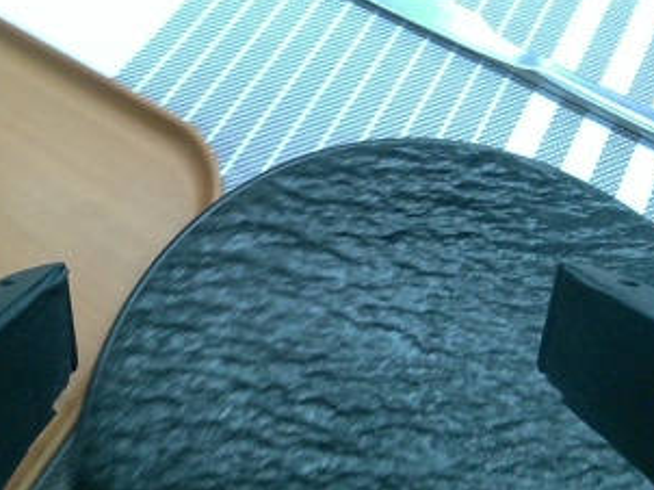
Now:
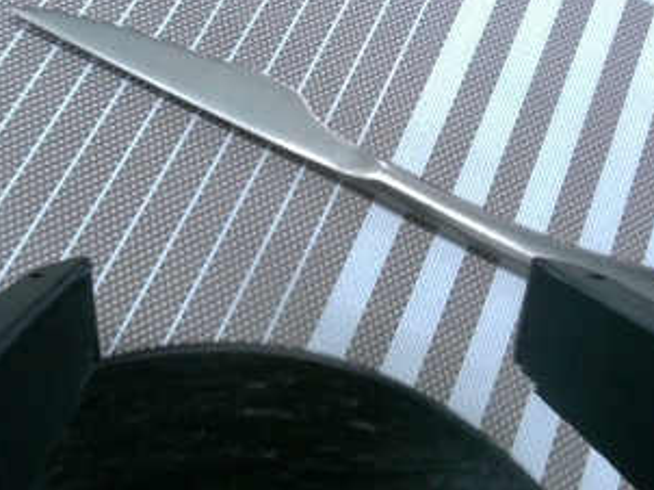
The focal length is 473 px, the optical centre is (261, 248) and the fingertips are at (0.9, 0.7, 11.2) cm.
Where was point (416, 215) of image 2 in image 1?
[571, 100]
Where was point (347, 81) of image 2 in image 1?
[514, 6]
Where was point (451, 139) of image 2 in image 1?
[597, 48]
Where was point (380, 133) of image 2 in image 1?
[540, 41]
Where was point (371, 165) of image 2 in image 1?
[536, 63]
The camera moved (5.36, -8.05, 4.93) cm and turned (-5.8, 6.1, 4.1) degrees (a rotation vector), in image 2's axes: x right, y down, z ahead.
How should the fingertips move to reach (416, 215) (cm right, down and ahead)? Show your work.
In image 1: (571, 100)
Lens distortion: small
With the camera's turn undone = (571, 100) rotated by (5.8, -6.1, -4.1) degrees = (501, 37)
Disparity in y = 37 − 215 = -178 px
Pixels from centre = 37 − 248 = -211 px
Depth = (focal length × move down − pixels from centre × move ahead) ÷ disparity = (473 × (-8.05) − (-211) × 4.93) ÷ (-178) = (-3807.65 − (-1040.23)) ÷ (-178) = -2767.42 ÷ (-178) = 15.5 cm
Right of the camera = (x − centre x) × depth ÷ focal length = (416 − 261) × 15.5 ÷ 473 = 5.1 cm
Down from the camera = (y − centre y) × depth ÷ focal length = (215 − 248) × 15.5 ÷ 473 = -1.1 cm
From the fingertips = (right, down, depth) − fingertips = (5.1, -1.1, 15.5) − (0.9, 0.7, 11.2) = (4.2, -1.8, 4.3) cm
Would the fingertips close on that exact spot? no
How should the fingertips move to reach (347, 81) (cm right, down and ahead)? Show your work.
In image 1: (514, 6)
Lens distortion: small
With the camera's turn undone = (514, 6) rotated by (5.8, -6.1, -4.1) degrees = (446, -60)
Disparity in y = -60 − 81 = -141 px
Pixels from centre = -60 − 248 = -308 px
Depth = (focal length × move down − pixels from centre × move ahead) ÷ disparity = (473 × (-8.05) − (-308) × 4.93) ÷ (-141) = (-3807.65 − (-1518.44)) ÷ (-141) = -2289.21 ÷ (-141) = 16.2 cm
Right of the camera = (x − centre x) × depth ÷ focal length = (347 − 261) × 16.2 ÷ 473 = 2.9 cm
Down from the camera = (y − centre y) × depth ÷ focal length = (81 − 248) × 16.2 ÷ 473 = -5.7 cm
From the fingertips = (right, down, depth) − fingertips = (2.9, -5.7, 16.2) − (0.9, 0.7, 11.2) = (2.0, -6.4, 5.0) cm
Would the fingertips close on that exact spot? no
